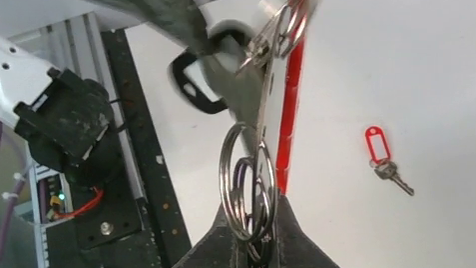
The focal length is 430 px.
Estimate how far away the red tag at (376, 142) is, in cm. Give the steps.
Real size ≈ 4.1 cm
Opposite edges: (371, 127), (382, 159)
Apparent size = √((382 - 371)² + (159 - 127)²) = 34 px
Depth = focal length · real size / apparent size = 430 · 4.1 / 34 = 51.9 cm
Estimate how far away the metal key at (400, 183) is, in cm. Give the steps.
Real size ≈ 5.3 cm
Opposite edges: (378, 162), (412, 195)
Apparent size = √((412 - 378)² + (195 - 162)²) = 47 px
Depth = focal length · real size / apparent size = 430 · 5.3 / 47 = 48.5 cm
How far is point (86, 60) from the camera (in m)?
0.643
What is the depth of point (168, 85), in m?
0.604
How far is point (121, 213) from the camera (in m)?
0.491
